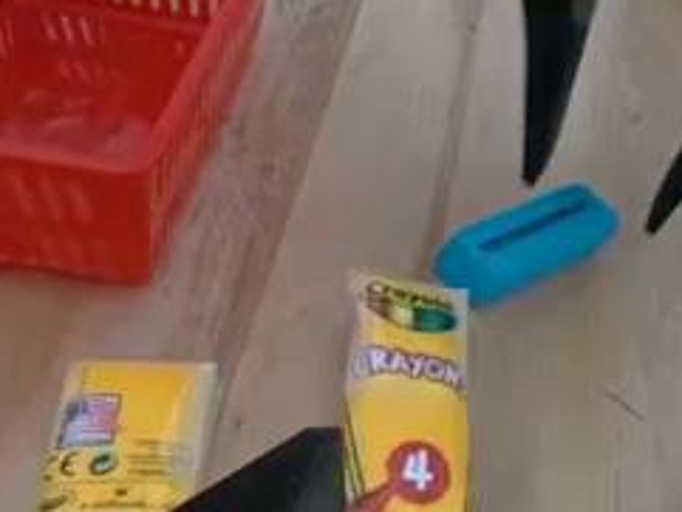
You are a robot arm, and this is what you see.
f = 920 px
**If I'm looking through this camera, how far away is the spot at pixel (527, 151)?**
0.276 meters

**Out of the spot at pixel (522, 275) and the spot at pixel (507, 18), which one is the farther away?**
The spot at pixel (507, 18)

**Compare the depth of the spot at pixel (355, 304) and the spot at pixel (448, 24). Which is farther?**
The spot at pixel (448, 24)

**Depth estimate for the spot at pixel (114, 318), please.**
0.259 meters

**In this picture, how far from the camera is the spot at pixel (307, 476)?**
0.090 meters

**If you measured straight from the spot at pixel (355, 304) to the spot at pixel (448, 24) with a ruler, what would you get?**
0.173 meters

